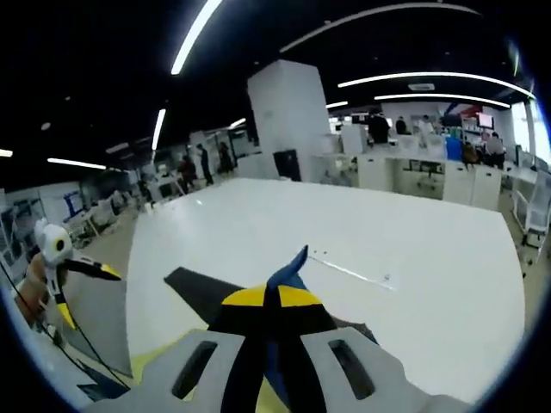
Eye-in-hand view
[request] Pick the nearer of the grey sleeve near [202, 292] and the spot at [288, 130]. Reply in plain English.
[reply] When the grey sleeve near [202, 292] and the spot at [288, 130] are compared by distance to the camera, the closer is the grey sleeve near [202, 292].
[request] Estimate the distance from the camera to the spot at [412, 189]. Roughly is fine. Reply in plain English.
[reply] The photo places the spot at [412, 189] at a depth of 2.5 metres.
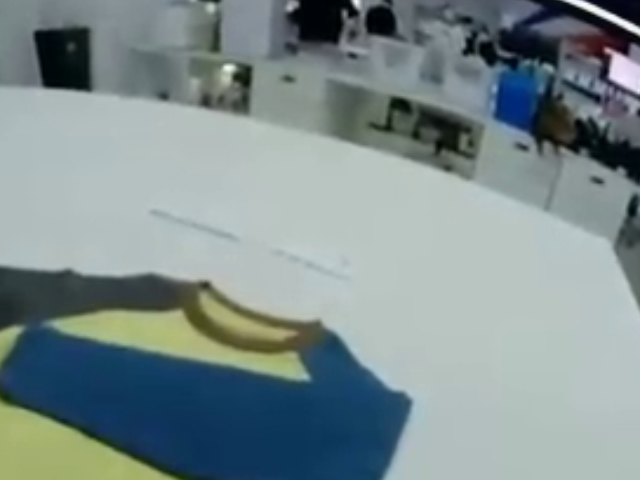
[request] Pick the nearer of the spot at [427, 311] and the spot at [502, 102]. Reply in plain English.
[reply] When the spot at [427, 311] and the spot at [502, 102] are compared by distance to the camera, the closer is the spot at [427, 311].
[request] Estimate the distance from the camera to the white table near [474, 335]. Roughly is fine. Reply in plain English.
[reply] The photo places the white table near [474, 335] at a depth of 0.5 metres.
